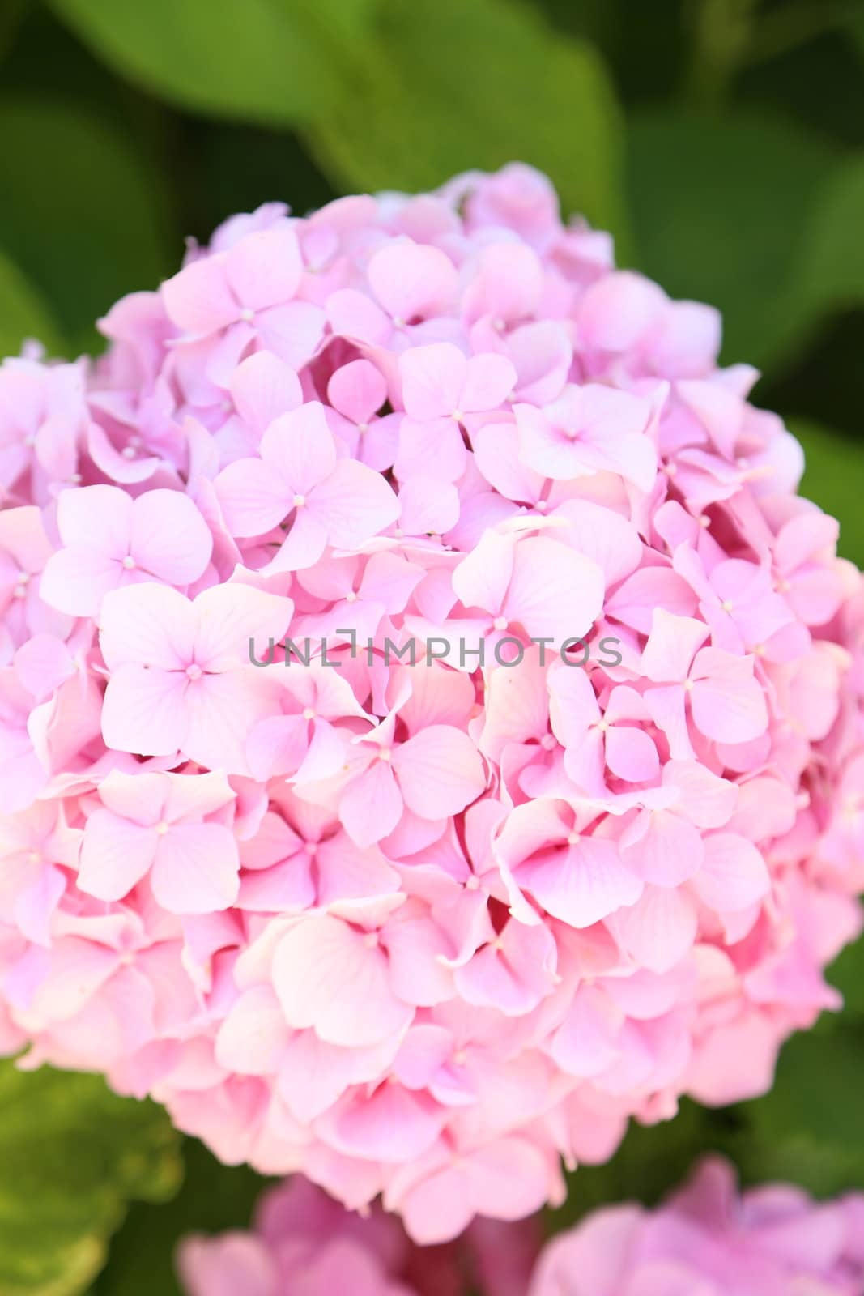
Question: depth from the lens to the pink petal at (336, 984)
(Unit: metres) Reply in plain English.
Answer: 0.394 m.

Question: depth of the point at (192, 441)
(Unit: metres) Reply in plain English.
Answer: 0.406 m.

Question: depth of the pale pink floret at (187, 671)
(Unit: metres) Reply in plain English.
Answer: 0.383 m.

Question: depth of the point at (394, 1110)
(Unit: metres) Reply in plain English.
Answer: 0.413 m.

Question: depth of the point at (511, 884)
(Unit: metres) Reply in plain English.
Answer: 0.382 m.

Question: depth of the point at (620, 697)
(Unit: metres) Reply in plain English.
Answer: 0.389 m.

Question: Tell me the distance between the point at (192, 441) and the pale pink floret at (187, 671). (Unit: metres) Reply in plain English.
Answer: Looks like 0.046 m.

